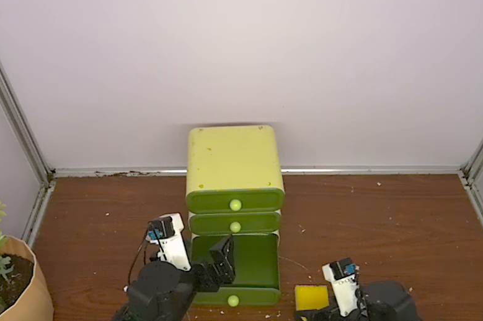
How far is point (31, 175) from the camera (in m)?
1.237
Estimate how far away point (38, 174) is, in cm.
124.5
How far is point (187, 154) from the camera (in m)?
0.981
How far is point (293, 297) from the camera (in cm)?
99.0
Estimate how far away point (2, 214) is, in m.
0.753
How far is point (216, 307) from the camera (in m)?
0.973
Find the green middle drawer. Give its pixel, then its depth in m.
(205, 222), 0.970 m
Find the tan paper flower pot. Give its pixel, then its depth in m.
(11, 310), 0.780 m
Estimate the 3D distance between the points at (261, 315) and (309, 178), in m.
0.450
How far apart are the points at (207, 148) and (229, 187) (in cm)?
12.3
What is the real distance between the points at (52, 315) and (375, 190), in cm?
85.1
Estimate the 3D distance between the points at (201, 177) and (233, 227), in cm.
13.2
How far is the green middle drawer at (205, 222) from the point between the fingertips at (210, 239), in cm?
16.9
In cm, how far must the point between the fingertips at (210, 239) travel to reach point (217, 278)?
9.8
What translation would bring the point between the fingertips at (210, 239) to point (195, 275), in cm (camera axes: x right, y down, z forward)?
-1.9, 5.2, -8.7
